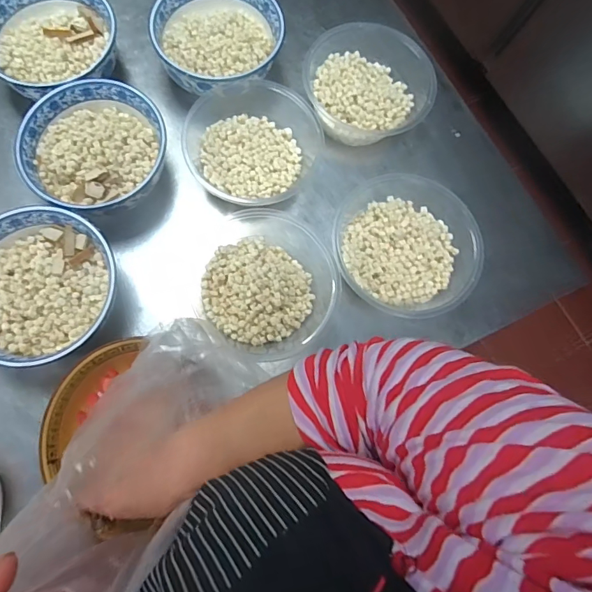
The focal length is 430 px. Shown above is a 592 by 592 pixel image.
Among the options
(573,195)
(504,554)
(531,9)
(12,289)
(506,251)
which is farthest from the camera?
(573,195)

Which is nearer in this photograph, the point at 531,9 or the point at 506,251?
the point at 506,251

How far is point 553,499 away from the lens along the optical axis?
19.2cm

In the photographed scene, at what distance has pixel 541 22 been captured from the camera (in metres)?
1.234

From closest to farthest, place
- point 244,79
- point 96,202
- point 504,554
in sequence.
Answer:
1. point 504,554
2. point 96,202
3. point 244,79

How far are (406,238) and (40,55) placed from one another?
1.703ft

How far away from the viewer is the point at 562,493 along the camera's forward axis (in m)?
0.192

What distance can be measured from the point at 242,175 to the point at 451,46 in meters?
1.370

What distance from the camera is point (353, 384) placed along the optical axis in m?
0.318

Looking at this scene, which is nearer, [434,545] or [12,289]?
[434,545]

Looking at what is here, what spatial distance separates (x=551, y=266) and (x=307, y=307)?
33.5 centimetres

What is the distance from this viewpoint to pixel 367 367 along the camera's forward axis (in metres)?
0.318

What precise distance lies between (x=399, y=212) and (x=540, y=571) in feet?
1.384

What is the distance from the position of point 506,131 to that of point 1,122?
4.894 feet

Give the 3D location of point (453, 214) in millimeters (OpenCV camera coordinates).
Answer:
(185, -100, 542)

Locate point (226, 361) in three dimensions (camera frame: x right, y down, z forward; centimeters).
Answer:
(-6.5, 5.8, 39.4)

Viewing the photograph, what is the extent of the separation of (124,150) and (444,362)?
1.395 feet

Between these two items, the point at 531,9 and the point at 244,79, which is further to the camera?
the point at 531,9

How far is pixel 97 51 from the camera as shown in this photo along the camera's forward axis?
0.516 m

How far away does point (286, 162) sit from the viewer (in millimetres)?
541

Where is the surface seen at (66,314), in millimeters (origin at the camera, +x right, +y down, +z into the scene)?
(-254, 20, 450)

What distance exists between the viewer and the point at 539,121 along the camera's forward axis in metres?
1.361

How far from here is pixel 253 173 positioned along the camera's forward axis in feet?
1.734
